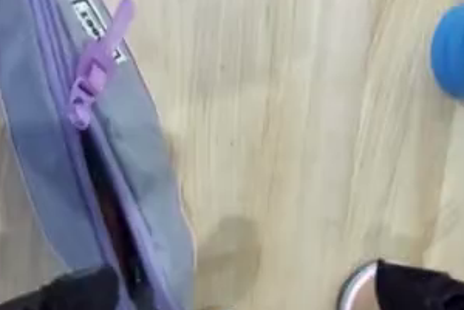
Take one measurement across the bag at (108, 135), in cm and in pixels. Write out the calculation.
Physical size ≈ 7.7 cm
Edges: (18, 160), (158, 123)
Apparent size = √((158 − 18)² + (160 − 123)²) = 145 px
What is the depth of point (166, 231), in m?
0.302
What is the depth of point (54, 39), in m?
0.260
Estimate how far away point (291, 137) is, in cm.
41.4
